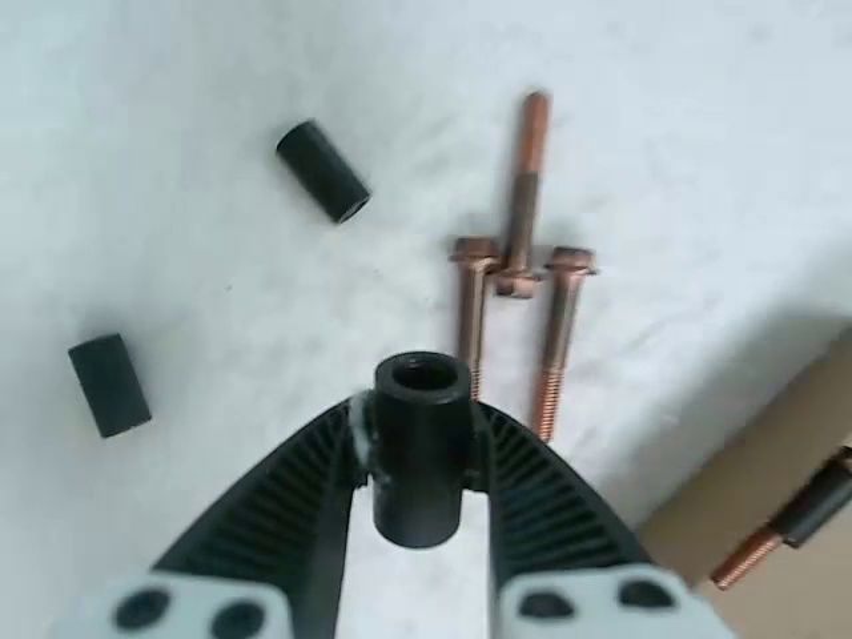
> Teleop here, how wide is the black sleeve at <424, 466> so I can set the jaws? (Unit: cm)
approx. 2.3 centimetres
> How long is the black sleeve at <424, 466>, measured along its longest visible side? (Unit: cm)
approx. 4.0 centimetres
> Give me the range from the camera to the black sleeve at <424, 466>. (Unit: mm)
approx. 114 millimetres
